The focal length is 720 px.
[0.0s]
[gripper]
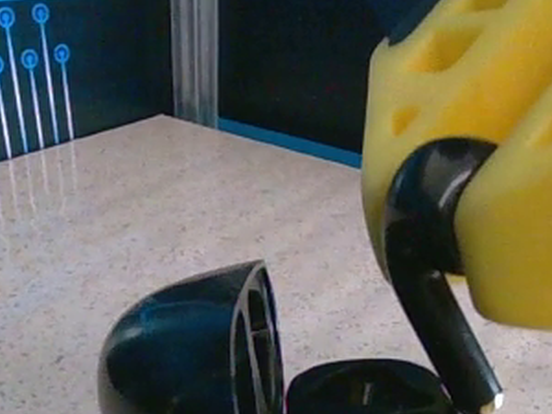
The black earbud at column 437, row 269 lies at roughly 7.6cm from the camera.
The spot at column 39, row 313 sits 46.9cm from the camera.
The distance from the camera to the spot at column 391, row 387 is 8.2cm.
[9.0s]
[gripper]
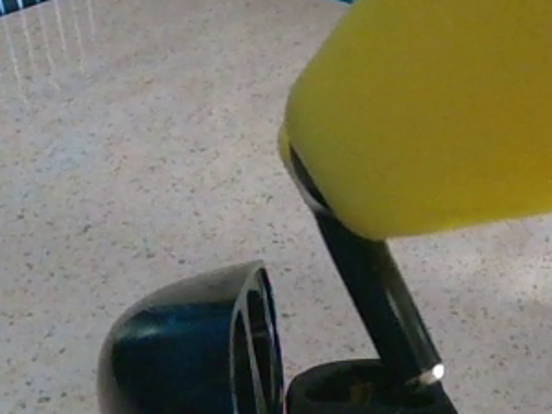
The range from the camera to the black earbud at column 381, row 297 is 7.5cm.
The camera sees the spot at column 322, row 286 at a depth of 36.4cm.
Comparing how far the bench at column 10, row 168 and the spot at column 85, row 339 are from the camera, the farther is the bench at column 10, row 168.
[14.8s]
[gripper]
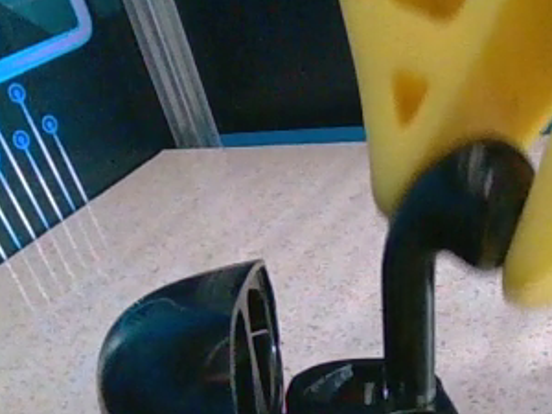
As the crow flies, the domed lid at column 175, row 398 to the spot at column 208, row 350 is 0.5cm.
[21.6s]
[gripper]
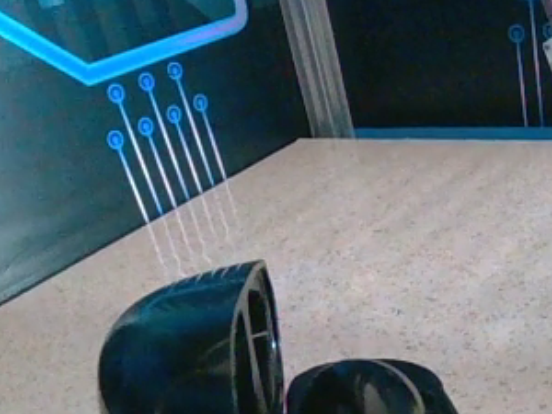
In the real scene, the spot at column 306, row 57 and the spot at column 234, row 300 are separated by 81.3cm, point to point.
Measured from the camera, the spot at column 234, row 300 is 7.2cm away.
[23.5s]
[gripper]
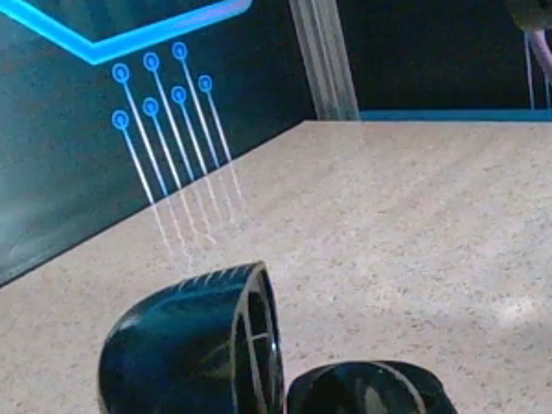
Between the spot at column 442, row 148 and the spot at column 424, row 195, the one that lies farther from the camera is the spot at column 442, row 148.
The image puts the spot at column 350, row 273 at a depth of 48.4cm.
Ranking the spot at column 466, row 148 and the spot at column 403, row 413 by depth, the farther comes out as the spot at column 466, row 148.
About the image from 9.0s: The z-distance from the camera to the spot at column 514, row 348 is 32.4cm.
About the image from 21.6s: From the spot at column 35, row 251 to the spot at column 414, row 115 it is 43.5cm.
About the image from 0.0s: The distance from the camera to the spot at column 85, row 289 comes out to 49.7cm.
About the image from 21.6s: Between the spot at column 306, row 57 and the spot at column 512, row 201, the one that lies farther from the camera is the spot at column 306, row 57.
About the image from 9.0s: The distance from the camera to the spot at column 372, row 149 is 5.9cm.
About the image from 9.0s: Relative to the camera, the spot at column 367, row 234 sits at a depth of 6.3cm.
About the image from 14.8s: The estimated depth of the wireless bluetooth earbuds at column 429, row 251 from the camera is 7.8cm.
